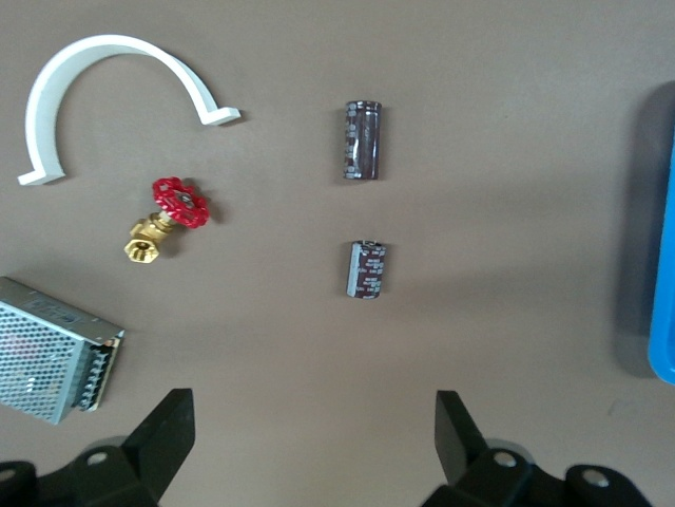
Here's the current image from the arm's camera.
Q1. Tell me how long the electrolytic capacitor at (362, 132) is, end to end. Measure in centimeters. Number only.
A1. 6.1

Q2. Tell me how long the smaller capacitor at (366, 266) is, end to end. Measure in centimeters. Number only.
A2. 5.0

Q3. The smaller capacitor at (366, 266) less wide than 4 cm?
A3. yep

